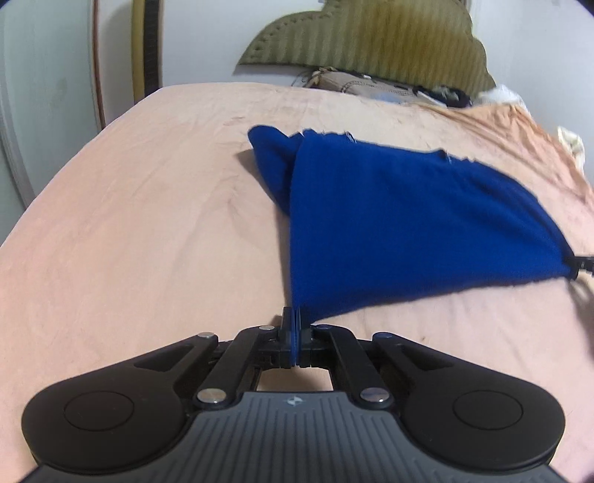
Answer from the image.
Question: Distance of the point at x=387, y=46 from the lens? Round it. Don't use digits.
Answer: One hundred twenty centimetres.

Question: Distance of the point at x=494, y=111 from the lens? Round it. Don't use digits.
Answer: Seventy-one centimetres.

Question: Distance of the point at x=264, y=151 from the lens? Round it. Don't use digits.
Answer: Twenty-seven centimetres.

